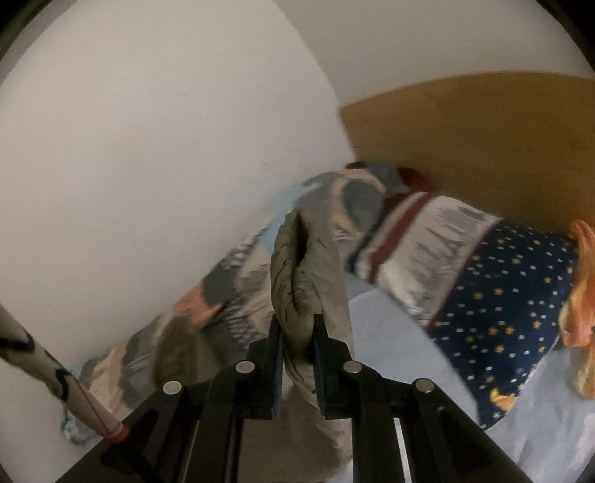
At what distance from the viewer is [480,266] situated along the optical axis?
0.349 meters

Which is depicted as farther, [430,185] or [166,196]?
[166,196]

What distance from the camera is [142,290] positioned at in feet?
2.978

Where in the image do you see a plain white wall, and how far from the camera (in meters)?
[163,147], 0.776 meters

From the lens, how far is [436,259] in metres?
0.455

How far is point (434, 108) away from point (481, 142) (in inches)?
7.02

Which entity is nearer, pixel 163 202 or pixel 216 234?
pixel 163 202

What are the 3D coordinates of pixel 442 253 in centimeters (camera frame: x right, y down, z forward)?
(31.6, 2.1, 44.9)

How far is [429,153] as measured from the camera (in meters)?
0.626

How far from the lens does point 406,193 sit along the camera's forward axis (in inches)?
25.57

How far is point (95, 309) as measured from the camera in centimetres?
83.4

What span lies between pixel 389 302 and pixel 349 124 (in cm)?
78.5

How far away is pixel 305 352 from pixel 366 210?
0.480 metres

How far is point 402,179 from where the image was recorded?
700mm

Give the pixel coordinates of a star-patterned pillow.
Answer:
[502,321]

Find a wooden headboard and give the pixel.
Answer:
[491,147]

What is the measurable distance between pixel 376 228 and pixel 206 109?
77.1 cm

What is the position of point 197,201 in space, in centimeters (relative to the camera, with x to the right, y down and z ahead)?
(-40.4, -16.9, 89.4)

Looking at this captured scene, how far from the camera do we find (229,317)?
625 millimetres

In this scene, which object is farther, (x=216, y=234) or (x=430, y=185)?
(x=216, y=234)
